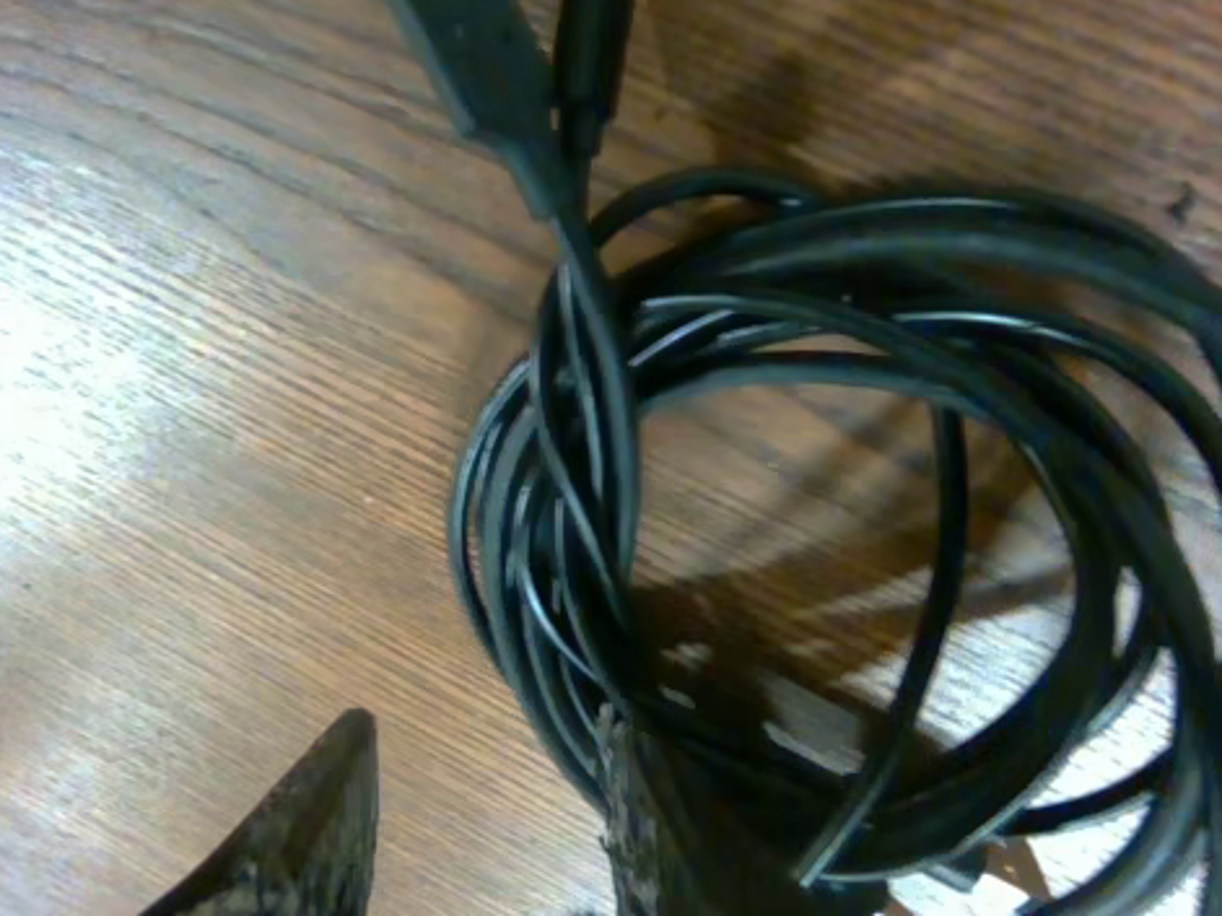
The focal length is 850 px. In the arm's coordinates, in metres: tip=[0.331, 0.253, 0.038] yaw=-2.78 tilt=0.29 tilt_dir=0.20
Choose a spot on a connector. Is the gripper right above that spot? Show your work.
Connector: pixel (470, 35)
Spot straight below the gripper: (568, 597)
Gap right in the image ≈ -0.012 m
Gap up in the image ≈ 0.076 m
Image right, in the arm's axes = (cos(yaw), sin(yaw)) = (cos(-2.78), sin(-2.78)) = (-0.935, -0.354)
Image up, in the arm's axes = (-sin(yaw), cos(yaw)) = (0.354, -0.935)
Move = gap right × image right + gap up × image up = -0.012 × (-0.935, -0.354) + 0.076 × (0.354, -0.935) = (0.038, -0.067) m
Goal = tip + move = (0.331, 0.253) + (0.038, -0.067) = (0.369, 0.186) m
Length of the move = √(0.038² + (-0.067)²) = 0.077 m
Lined up (within 0.02 m)? 0.077 ≥ 0.02, so no
